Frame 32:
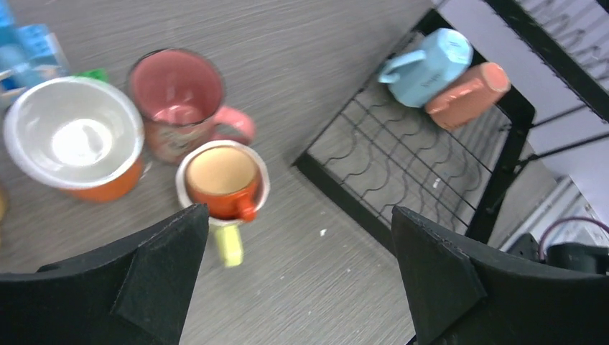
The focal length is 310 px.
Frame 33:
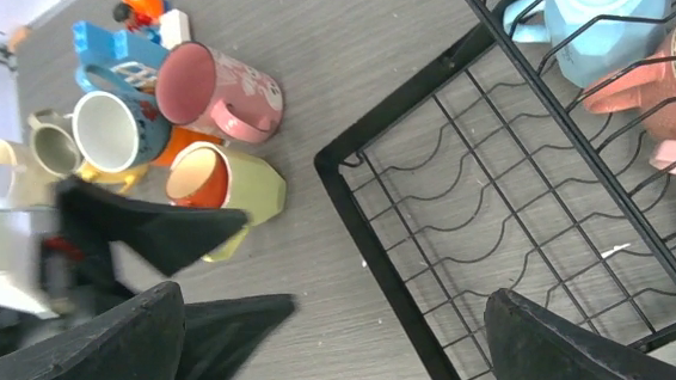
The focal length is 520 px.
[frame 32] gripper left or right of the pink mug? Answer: Left.
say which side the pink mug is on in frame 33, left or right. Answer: Left.
